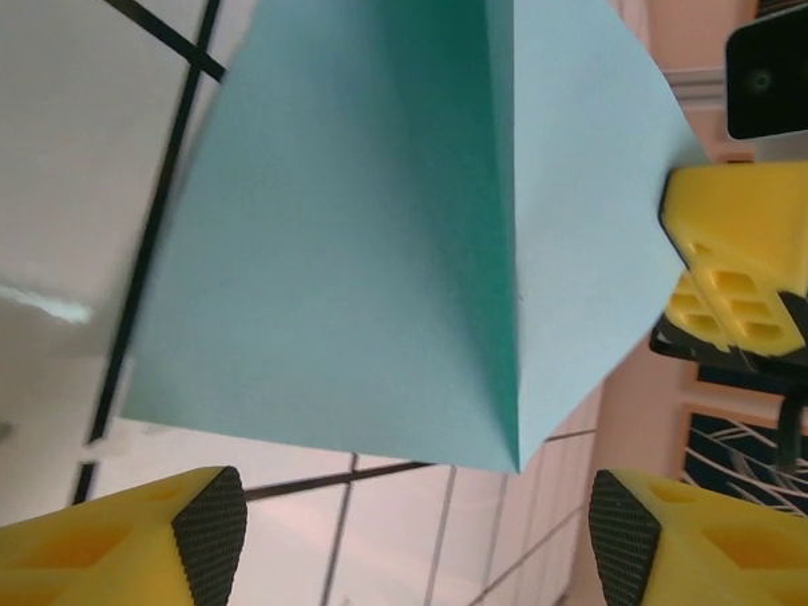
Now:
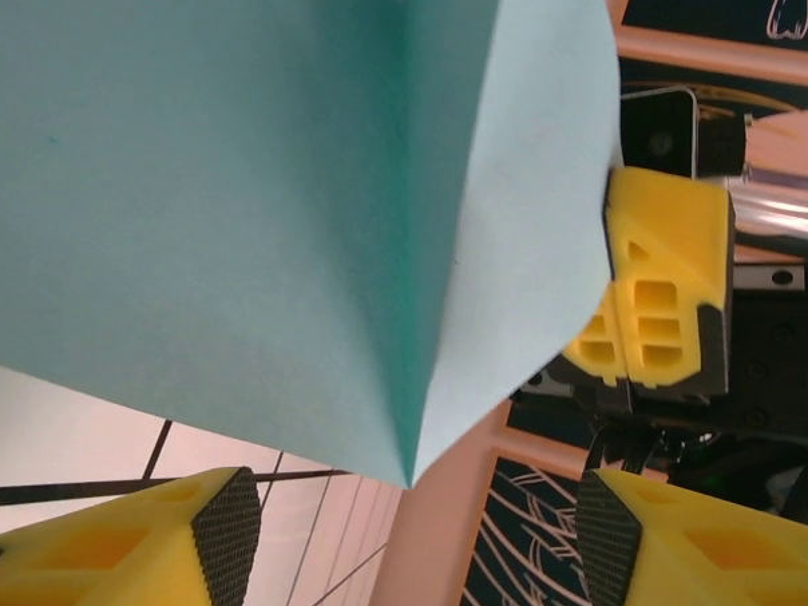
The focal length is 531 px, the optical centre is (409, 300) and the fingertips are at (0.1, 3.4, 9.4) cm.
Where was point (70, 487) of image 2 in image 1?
[298, 483]
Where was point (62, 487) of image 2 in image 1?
[292, 484]
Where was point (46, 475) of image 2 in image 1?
[282, 476]
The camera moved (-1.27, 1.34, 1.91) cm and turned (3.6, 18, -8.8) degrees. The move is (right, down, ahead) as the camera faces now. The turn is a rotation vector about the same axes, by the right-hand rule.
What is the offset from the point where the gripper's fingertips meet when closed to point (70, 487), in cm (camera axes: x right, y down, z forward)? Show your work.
Same point in image 1: (298, 483)
Lens distortion: small
Without the rotation = (298, 483) rotated by (-3.6, -18, 8.8) degrees = (64, 513)
Shift in y = 513 - 487 = 26 px
Pixels from centre = 513 - 300 = 213 px
Depth = (focal length × move down - pixels from centre × move ahead) / shift = (531 × 1.34 - 213 × 1.91) / 26 = (711.54 - 406.83) / 26 = 304.71 / 26 = 11.7 cm
Right of the camera ≈ -7.6 cm
Down from the camera ≈ 4.2 cm
From the fingertips = (right, down, depth) - fingertips = (-7.6, 4.2, 11.7) - (0.1, 3.4, 9.4) = (-7.7, 0.8, 2.3) cm
Between the fingers? no
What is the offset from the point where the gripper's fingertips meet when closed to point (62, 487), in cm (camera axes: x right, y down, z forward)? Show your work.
Same point in image 1: (292, 484)
Lens distortion: small
Without the rotation = (292, 484) rotated by (-3.6, -18, 8.8) degrees = (55, 514)
Shift in y = 514 - 487 = 27 px
Pixels from centre = 514 - 300 = 214 px
Depth = (focal length × move down - pixels from centre × move ahead) / shift = (531 × 1.34 - 214 × 1.91) / 27 = (711.54 - 408.74) / 27 = 302.8 / 27 = 11.2 cm
Right of the camera = (x - centre x) × depth / focal length = (62 - 409) × 11.2 / 531 = -7.3 cm
Down from the camera = (y - centre y) × depth / focal length = (487 - 300) × 11.2 / 531 = 3.9 cm
From the fingertips = (right, down, depth) - fingertips = (-7.3, 3.9, 11.2) - (0.1, 3.4, 9.4) = (-7.4, 0.5, 1.8) cm
Between the fingers? no
